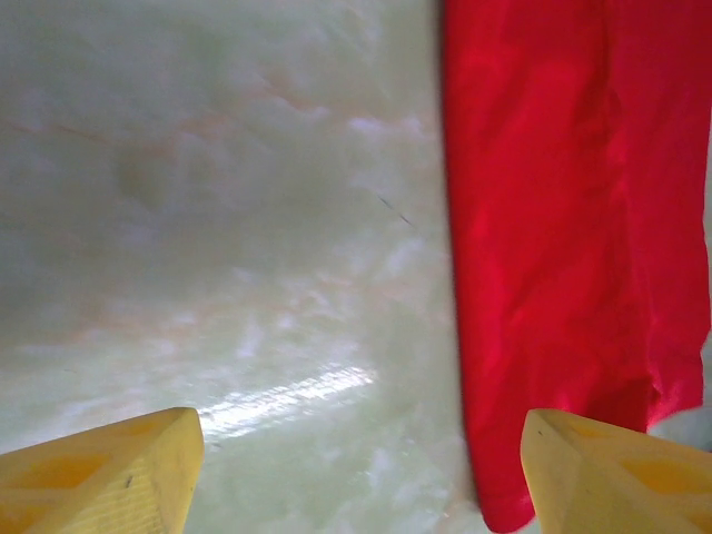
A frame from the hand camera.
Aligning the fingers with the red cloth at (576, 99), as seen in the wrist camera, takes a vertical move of 1.5 inches up.
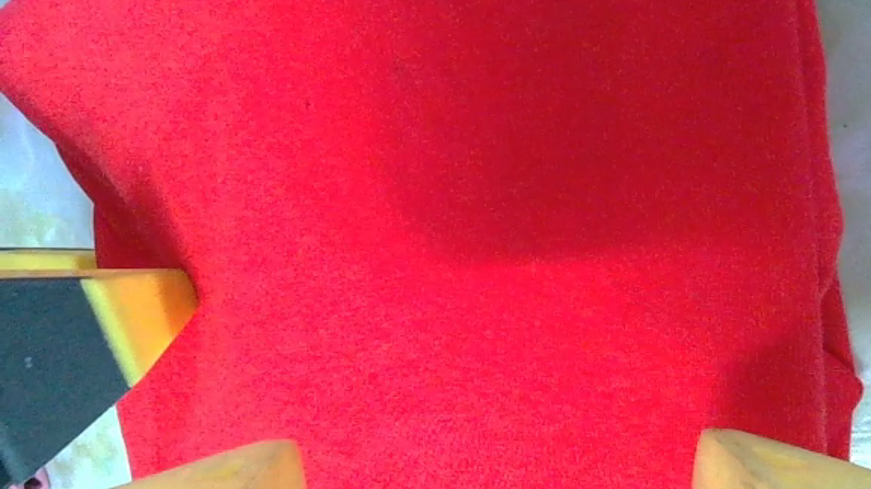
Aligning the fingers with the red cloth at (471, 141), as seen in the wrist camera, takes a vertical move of 1.3 inches up.
